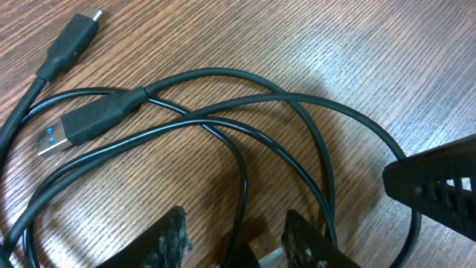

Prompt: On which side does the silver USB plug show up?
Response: Left.

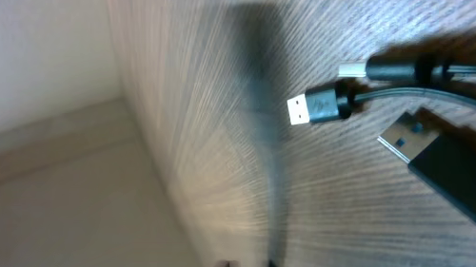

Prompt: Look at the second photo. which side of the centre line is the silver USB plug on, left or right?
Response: Right.

